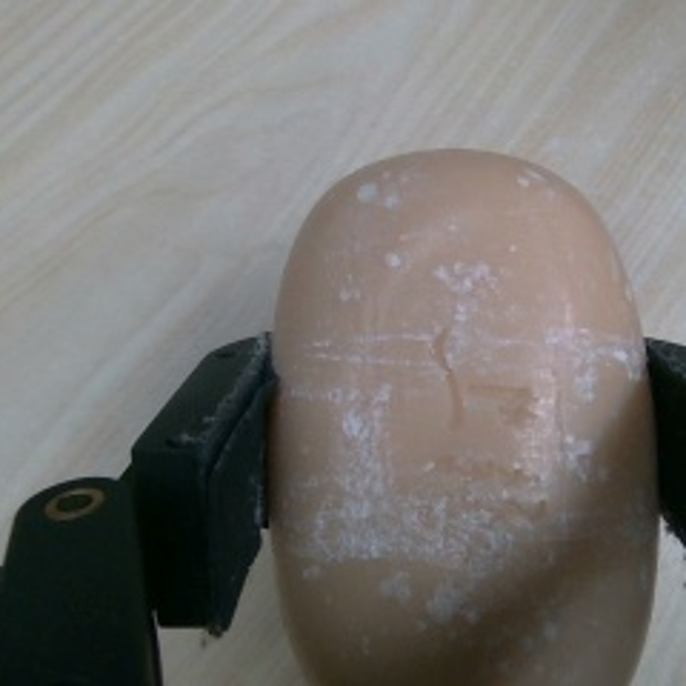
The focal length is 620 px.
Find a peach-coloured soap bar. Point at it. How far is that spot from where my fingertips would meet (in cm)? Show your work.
Where the fingertips would meet: pixel (456, 384), depth ≈ 11.4 cm
Peach-coloured soap bar: pixel (464, 444), depth ≈ 7.2 cm
Forward = object depth - fingertip depth = 7.2 - 11.4 = -4.2 cm
Right of the fingertips ≈ -0.2 cm
Down from the fingertips ≈ 0.4 cm
Distance = √(forward² + right² + down²) = √((-4.2)² + (-0.2)² + 0.4²) = 4.2 cm
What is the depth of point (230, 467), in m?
0.072
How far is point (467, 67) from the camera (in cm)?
18.5
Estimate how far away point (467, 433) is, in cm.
7.2
